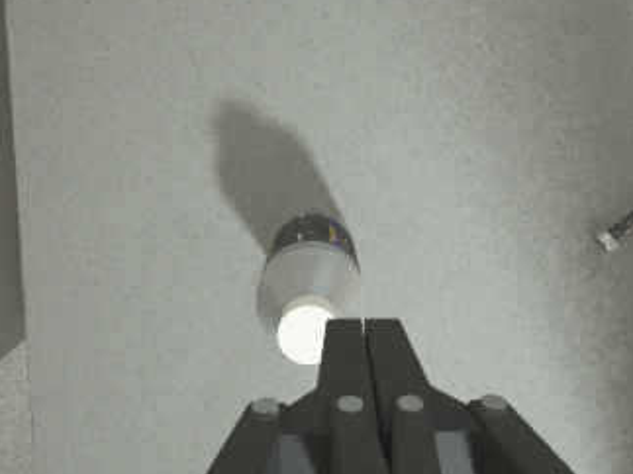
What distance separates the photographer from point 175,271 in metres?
0.382

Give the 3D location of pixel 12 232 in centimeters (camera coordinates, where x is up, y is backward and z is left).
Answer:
(1.8, -85.8, 50.9)

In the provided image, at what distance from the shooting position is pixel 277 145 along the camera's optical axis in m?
0.354

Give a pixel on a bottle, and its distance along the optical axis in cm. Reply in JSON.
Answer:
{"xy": [308, 283], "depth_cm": 26.3}

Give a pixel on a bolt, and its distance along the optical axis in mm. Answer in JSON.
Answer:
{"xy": [630, 222], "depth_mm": 356}

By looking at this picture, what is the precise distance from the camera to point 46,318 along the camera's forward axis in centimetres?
39.4

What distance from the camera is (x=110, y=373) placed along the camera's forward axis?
406mm

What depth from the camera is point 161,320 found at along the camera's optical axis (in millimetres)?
394

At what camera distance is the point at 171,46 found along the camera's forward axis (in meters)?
0.335

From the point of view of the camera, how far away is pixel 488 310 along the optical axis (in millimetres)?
390

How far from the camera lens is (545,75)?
33.7 centimetres

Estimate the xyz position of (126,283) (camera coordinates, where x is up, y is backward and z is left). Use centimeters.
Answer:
(-3.0, -38.5, 14.2)
